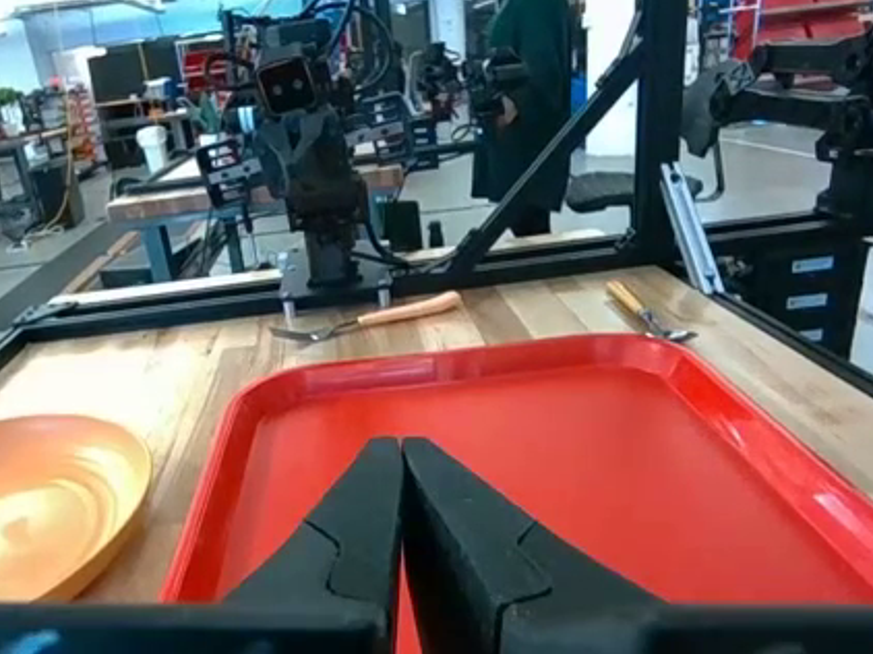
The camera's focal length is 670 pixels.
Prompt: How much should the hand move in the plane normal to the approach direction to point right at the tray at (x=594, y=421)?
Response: The gripper should go 16.4 centimetres to the right and 14.8 centimetres down.

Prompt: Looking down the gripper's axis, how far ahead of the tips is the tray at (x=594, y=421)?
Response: Roughly 32.7 centimetres ahead of the tips.

